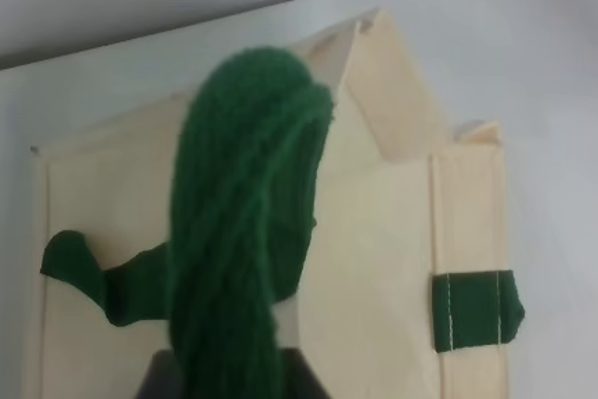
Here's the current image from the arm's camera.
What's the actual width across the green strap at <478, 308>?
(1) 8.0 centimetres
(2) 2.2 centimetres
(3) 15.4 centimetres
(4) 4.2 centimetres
(4) 4.2 centimetres

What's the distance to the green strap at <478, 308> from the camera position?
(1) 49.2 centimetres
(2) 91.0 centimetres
(1) 49.2 centimetres

